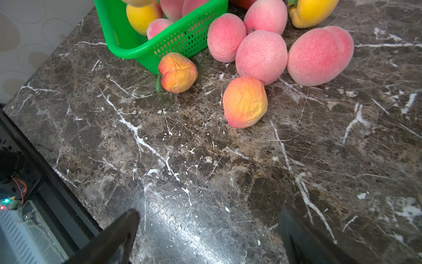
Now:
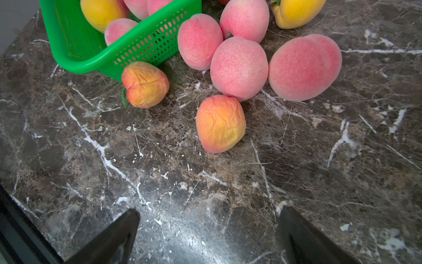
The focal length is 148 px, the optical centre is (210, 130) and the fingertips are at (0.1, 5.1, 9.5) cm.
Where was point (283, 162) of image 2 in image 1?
[301, 139]
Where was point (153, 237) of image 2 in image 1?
[180, 204]
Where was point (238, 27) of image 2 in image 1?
[260, 24]
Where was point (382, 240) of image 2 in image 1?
[399, 208]
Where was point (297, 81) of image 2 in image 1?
[314, 63]
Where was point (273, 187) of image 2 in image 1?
[292, 161]
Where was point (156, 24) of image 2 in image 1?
[188, 23]
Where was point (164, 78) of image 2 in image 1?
[194, 67]
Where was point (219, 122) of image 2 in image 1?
[246, 95]
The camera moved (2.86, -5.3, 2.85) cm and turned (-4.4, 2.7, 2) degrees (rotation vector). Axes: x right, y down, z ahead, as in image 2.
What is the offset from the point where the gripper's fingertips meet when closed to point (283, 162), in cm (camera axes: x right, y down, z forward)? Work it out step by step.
Same point in image 1: (301, 139)
Lens distortion: small
Without the rotation = (301, 139) rotated by (4.4, -2.7, -2) degrees = (292, 125)
Shift in y = 125 − 162 = -37 px
Pixels from centre = 125 − 130 = -5 px
Depth = (focal length × move down − pixels from centre × move ahead) / shift = (148 × (-5.3) − (-5) × 2.85) / (-37) = (-784.4 − (-14.25)) / (-37) = -770.15 / (-37) = 20.8 cm
Right of the camera ≈ 10.3 cm
Down from the camera ≈ 4.1 cm
From the fingertips = (right, down, depth) − fingertips = (10.3, 4.1, 20.8) − (0.1, 5.1, 9.5) = (10.2, -1.0, 11.3) cm
If I closed now, would that point be between the fingertips? no
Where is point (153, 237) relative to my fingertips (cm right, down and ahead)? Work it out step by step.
Same point in image 1: (180, 204)
Lens distortion: small
Without the rotation = (180, 204) rotated by (4.4, -2.7, -2) degrees = (176, 192)
Shift in y = 192 − 237 = -45 px
Pixels from centre = 192 − 130 = 62 px
Depth = (focal length × move down − pixels from centre × move ahead) / shift = (148 × (-5.3) − 62 × 2.85) / (-45) = (-784.4 − 176.7) / (-45) = -961.1 / (-45) = 21.4 cm
Right of the camera ≈ -8.2 cm
Down from the camera ≈ 14.4 cm
From the fingertips = (right, down, depth) − fingertips = (-8.2, 14.4, 21.4) − (0.1, 5.1, 9.5) = (-8.3, 9.3, 11.9) cm
If I closed now, would that point be between the fingertips? no
